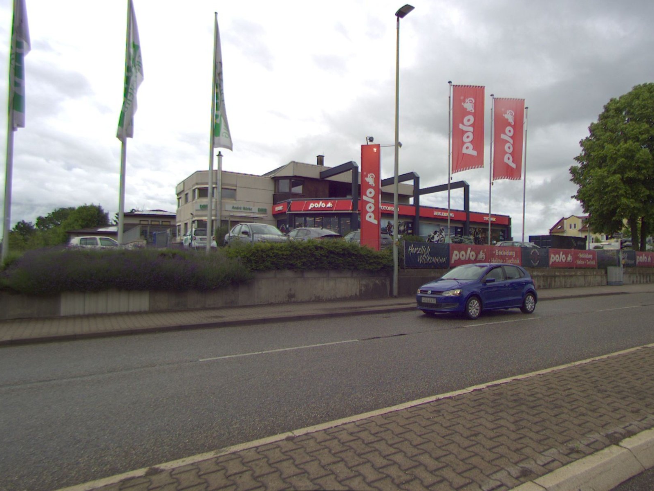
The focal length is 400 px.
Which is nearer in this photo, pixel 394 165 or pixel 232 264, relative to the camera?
pixel 232 264

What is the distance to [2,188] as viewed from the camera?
1004cm

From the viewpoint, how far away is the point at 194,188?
3643 cm

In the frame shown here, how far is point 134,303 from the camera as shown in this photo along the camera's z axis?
10.6m

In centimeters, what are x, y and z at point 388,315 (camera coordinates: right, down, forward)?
(163, 177, 1061)

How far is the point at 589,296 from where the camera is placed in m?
16.7

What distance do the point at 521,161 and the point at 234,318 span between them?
58.7 ft

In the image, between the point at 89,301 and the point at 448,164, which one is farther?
the point at 448,164

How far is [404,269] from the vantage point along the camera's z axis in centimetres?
1576

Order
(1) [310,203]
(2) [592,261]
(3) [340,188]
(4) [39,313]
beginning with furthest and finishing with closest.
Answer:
1. (3) [340,188]
2. (1) [310,203]
3. (2) [592,261]
4. (4) [39,313]

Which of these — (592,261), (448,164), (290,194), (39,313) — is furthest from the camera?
(290,194)

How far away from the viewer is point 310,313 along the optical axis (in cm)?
1079

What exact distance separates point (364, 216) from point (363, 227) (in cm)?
44

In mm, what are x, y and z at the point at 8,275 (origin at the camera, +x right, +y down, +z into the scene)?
(-7201, 646, 9104)

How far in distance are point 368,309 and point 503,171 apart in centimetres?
1171

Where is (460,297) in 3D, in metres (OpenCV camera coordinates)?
(3.54, 1.33, 10.66)

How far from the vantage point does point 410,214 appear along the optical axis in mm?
38091

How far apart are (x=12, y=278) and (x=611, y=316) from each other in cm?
1439

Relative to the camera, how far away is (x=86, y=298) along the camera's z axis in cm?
996

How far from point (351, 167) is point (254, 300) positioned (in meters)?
23.9

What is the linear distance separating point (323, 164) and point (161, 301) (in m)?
30.3

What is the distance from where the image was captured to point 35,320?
893 cm

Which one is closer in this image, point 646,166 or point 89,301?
point 89,301
